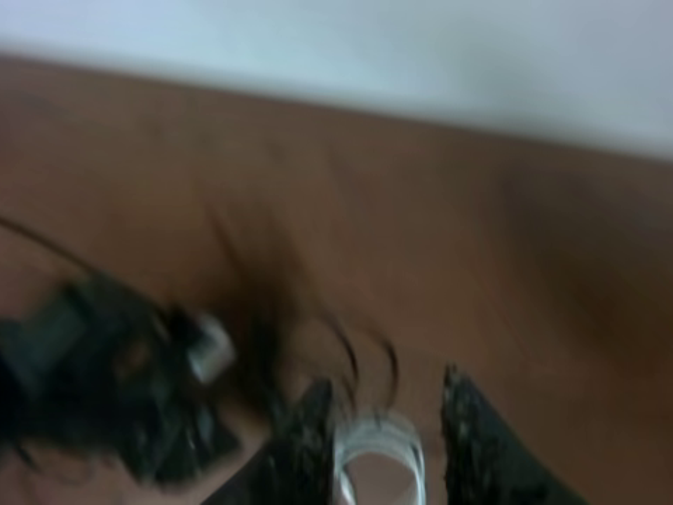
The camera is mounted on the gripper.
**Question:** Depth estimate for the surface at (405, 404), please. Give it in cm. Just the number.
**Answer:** 49.3

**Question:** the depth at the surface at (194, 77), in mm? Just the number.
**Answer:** 708

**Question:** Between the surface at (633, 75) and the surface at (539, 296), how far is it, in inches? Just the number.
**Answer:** 11.3

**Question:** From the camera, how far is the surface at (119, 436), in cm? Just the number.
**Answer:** 37.2

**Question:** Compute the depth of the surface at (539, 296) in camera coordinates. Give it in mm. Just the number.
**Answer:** 523

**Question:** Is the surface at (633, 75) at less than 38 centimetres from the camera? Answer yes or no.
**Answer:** No.

